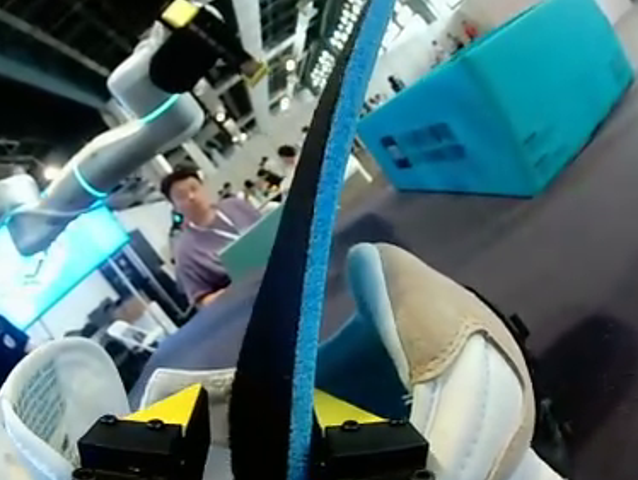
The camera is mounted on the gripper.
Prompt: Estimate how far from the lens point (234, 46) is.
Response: 14.3 in.

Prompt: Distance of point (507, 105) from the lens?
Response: 10.5 in.

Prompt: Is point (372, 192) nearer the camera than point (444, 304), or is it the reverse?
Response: Point (444, 304).

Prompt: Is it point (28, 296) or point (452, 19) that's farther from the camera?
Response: Point (452, 19).

